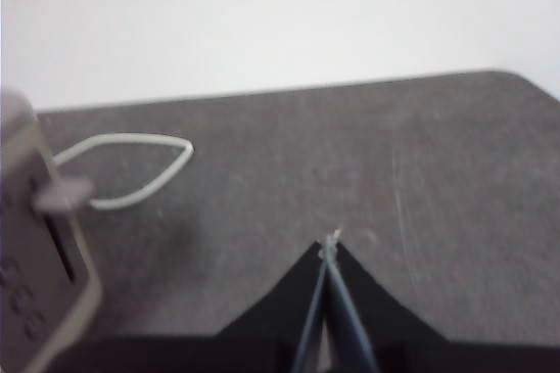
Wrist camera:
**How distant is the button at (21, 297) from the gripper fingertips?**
The gap is 21.5 cm.

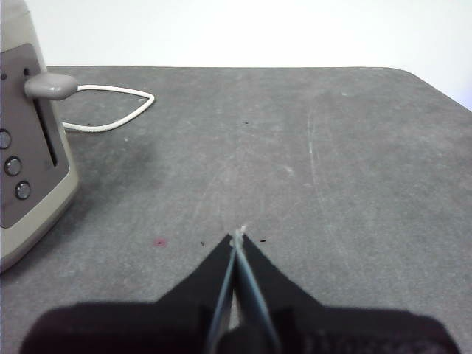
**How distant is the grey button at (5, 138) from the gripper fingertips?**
The gap is 18.4 cm.

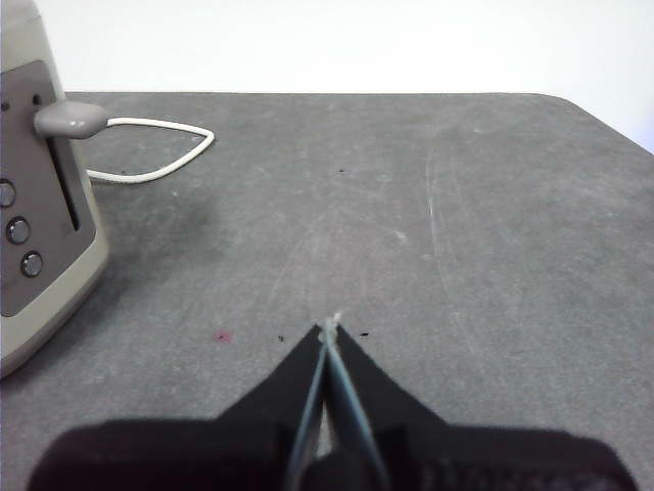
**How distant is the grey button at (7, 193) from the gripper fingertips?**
The gap is 18.3 cm.

